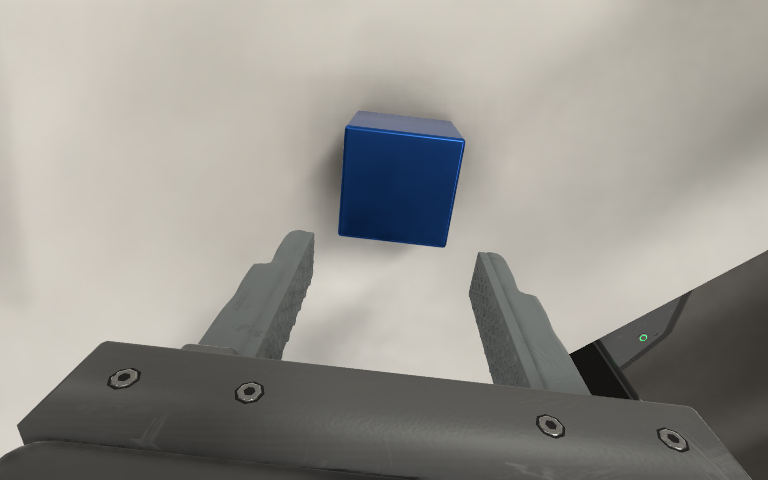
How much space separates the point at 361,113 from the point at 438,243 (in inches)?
3.51

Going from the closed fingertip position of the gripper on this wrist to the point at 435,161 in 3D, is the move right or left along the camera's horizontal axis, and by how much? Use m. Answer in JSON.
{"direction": "right", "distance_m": 0.022}

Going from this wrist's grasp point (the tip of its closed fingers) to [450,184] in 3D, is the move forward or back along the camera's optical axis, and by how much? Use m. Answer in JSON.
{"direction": "forward", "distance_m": 0.045}

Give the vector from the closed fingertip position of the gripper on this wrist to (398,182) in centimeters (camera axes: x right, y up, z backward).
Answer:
(0.4, 3.9, -4.6)

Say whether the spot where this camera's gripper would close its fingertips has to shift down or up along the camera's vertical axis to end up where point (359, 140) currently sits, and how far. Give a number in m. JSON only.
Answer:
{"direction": "up", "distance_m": 0.058}

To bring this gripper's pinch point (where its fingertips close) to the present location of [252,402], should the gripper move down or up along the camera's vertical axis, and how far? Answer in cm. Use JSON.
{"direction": "down", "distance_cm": 1.7}

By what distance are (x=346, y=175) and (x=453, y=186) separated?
0.055 m

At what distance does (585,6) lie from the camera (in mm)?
226

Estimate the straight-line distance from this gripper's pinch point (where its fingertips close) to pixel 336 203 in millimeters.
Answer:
126

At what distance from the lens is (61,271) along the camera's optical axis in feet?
1.020

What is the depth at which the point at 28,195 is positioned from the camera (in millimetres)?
286

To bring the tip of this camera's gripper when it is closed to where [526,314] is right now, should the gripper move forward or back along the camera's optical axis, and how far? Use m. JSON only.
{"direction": "back", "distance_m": 0.043}

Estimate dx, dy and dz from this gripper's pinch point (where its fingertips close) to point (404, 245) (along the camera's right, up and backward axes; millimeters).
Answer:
(11, 6, -127)

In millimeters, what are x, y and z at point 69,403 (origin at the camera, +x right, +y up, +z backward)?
(-48, -25, -62)

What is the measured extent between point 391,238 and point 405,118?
74 mm

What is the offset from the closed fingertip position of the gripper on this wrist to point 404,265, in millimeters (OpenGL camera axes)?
(11, -9, -134)

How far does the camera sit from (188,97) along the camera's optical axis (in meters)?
0.254

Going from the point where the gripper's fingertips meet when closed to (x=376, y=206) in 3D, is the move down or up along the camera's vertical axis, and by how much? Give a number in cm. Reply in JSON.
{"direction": "up", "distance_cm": 2.7}

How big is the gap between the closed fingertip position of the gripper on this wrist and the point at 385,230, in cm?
5.9

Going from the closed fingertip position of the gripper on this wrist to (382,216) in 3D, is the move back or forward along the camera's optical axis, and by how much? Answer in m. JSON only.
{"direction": "forward", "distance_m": 0.054}
